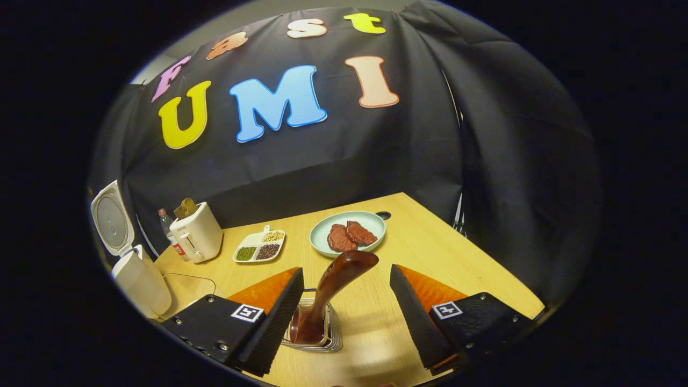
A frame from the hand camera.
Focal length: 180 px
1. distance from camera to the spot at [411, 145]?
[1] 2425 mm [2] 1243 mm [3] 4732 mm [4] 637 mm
4
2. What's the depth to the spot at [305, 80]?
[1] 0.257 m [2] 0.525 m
2
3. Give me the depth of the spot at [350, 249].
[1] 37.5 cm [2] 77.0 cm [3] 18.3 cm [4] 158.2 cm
1
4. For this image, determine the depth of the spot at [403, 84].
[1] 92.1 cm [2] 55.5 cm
2
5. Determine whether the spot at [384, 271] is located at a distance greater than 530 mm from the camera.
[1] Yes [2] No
2
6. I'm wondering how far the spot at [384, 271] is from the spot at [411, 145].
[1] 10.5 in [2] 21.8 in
2
